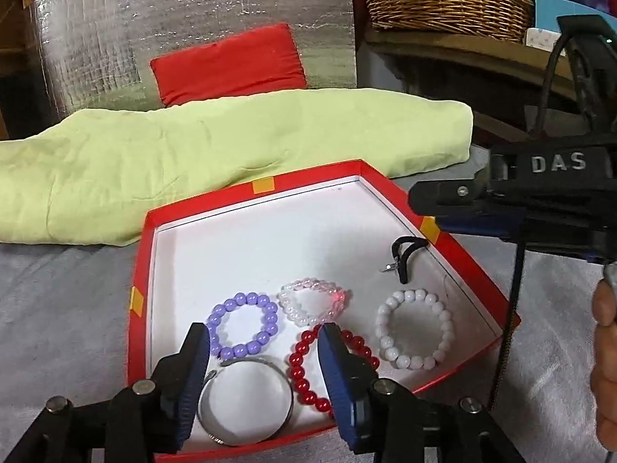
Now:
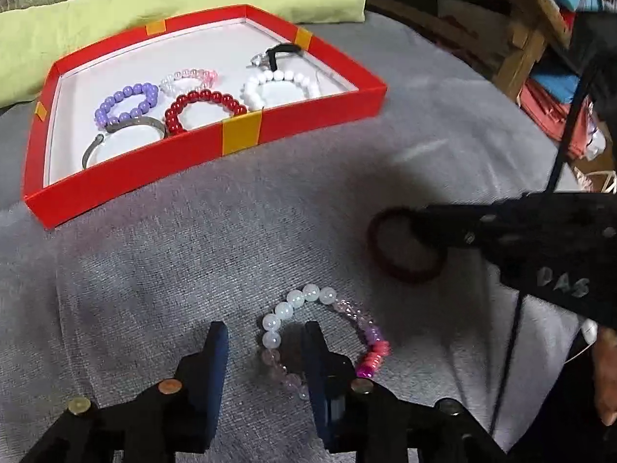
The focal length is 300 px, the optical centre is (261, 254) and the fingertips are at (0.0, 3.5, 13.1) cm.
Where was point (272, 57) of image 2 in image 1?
[401, 265]
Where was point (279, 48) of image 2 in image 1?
[404, 240]
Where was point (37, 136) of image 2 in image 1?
[135, 343]
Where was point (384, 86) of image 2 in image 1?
[519, 321]
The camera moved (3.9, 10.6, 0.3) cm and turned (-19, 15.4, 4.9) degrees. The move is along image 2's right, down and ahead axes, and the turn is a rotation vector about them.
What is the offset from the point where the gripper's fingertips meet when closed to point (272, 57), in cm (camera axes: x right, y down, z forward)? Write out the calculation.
Same point in image 1: (401, 265)
Lens distortion: too large to triangulate
Depth by eye ~ 23.4 cm
Right of the camera ~ 1.1 cm
Down from the camera ~ -18.2 cm
Offset = (right, down, depth) - fingertips = (1.1, -18.2, 23.4) - (0.0, 3.5, 13.1) = (1.1, -21.7, 10.3) cm
If I closed now, would that point be between the fingertips? no
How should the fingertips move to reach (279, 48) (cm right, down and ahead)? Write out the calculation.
Same point in image 1: (404, 240)
Lens distortion: too large to triangulate
Depth by eye ~ 24.5 cm
Right of the camera ~ 1.8 cm
Down from the camera ~ -20.3 cm
Offset = (right, down, depth) - fingertips = (1.8, -20.3, 24.5) - (0.0, 3.5, 13.1) = (1.8, -23.8, 11.4) cm
If I closed now, would that point be between the fingertips? no
